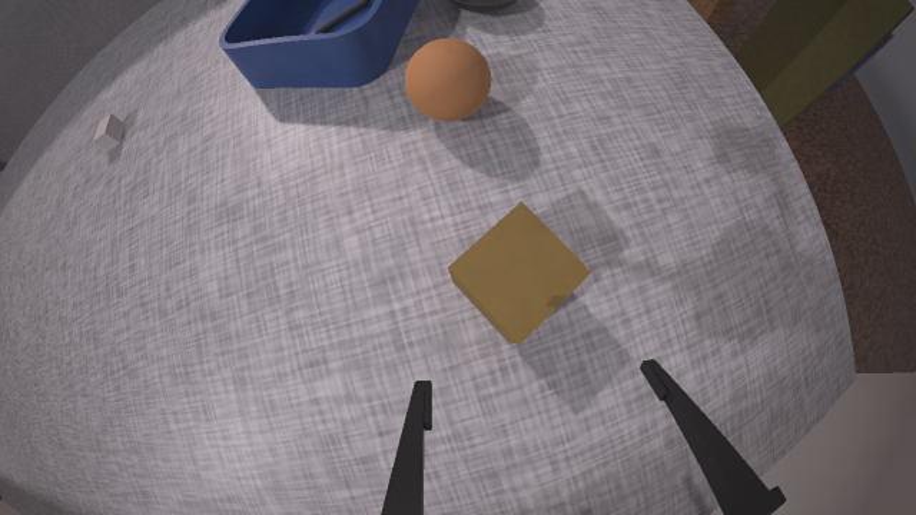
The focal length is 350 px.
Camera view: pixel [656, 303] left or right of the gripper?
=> right
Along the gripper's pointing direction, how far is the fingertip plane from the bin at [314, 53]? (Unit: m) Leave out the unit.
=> 0.19
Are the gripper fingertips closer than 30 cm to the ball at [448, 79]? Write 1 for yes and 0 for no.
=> 1
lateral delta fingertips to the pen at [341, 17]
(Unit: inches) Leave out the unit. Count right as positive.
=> -5
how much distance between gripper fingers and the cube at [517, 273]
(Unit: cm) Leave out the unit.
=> 7
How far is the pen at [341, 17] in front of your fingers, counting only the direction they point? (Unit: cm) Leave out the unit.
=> 28
